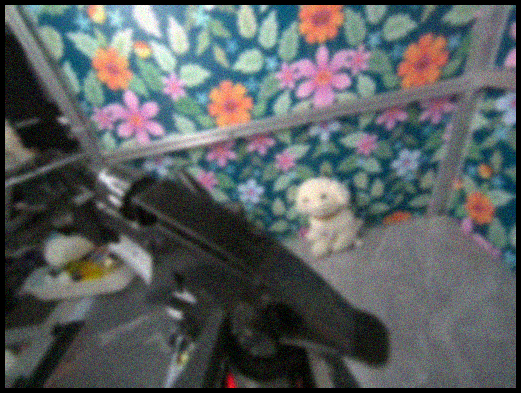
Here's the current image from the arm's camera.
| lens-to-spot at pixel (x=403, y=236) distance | 26.7 inches |
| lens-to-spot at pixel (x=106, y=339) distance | 23.2 inches |
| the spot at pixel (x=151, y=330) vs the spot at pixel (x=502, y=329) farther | the spot at pixel (x=151, y=330) |
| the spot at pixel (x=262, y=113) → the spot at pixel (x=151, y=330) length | 24.6 inches |
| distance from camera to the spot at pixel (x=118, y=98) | 21.3 inches |
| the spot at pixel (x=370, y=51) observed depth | 20.3 inches |
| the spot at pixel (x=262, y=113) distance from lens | 22.6 inches |
